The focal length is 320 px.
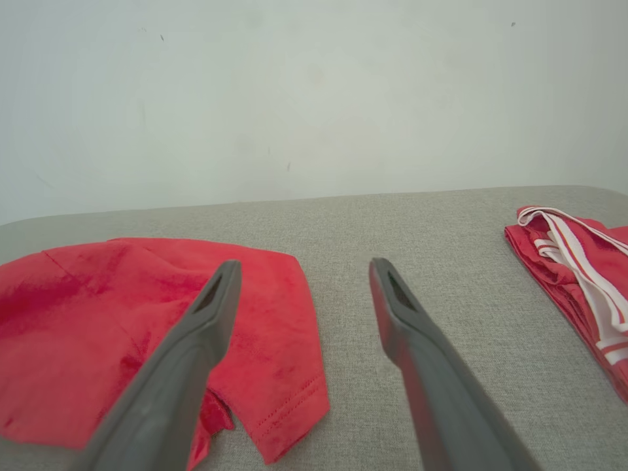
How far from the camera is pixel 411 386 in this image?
72 millimetres

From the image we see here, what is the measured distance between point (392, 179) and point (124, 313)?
52.2 cm

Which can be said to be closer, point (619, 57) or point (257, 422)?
point (257, 422)

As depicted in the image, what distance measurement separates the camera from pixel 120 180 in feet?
2.271

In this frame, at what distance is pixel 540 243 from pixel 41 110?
87.1 cm

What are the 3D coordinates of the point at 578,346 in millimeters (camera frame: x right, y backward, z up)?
(174, -196, -72)

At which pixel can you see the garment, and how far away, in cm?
(93, 327), 21.4 cm

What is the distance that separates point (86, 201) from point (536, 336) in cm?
86.2

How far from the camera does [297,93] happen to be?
57.3 centimetres

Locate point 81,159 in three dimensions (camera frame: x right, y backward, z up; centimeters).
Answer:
(-49.5, -67.9, 16.3)

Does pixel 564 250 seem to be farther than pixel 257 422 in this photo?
Yes

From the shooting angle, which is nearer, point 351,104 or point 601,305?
point 601,305

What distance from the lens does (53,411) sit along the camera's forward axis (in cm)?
17.2

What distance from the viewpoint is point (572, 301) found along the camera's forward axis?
21.7 cm

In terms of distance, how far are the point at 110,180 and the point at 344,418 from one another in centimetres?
72.6

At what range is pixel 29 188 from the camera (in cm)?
72.7

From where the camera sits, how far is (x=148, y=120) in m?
0.625

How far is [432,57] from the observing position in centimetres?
52.5
